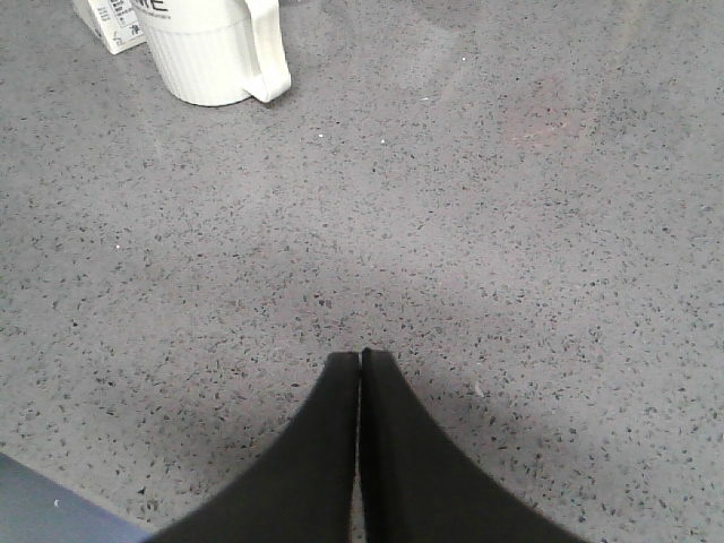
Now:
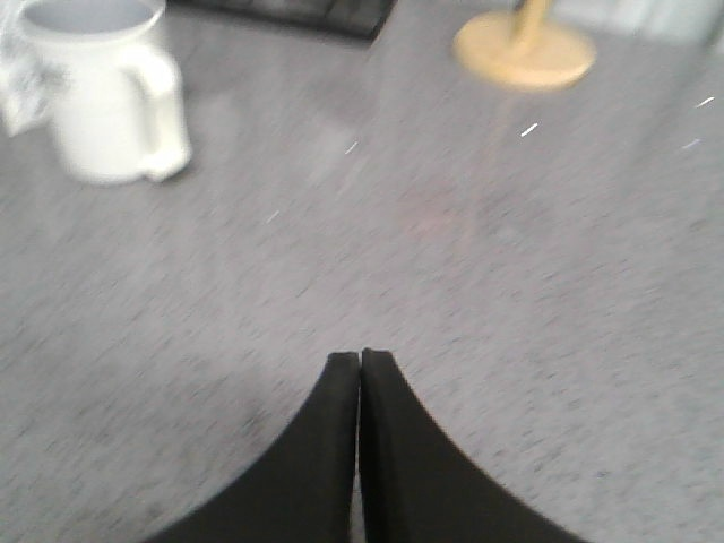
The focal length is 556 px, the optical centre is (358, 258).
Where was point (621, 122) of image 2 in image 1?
out of view
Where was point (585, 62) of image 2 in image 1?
out of view
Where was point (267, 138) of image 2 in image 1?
[371, 48]
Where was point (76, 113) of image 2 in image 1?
[180, 32]
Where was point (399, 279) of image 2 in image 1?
[524, 209]
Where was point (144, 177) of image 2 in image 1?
[248, 97]
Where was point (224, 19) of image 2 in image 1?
out of view
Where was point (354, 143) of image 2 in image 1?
[467, 49]
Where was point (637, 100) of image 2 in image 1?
out of view
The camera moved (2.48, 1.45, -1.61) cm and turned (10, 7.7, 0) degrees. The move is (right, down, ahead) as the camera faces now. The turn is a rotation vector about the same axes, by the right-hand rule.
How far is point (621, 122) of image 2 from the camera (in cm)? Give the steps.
In image 1: out of view, so can't triangulate
Depth by eye: about 48.6 cm
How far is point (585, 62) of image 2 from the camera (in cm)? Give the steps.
In image 1: out of view, so can't triangulate
Depth by eye: about 54.4 cm
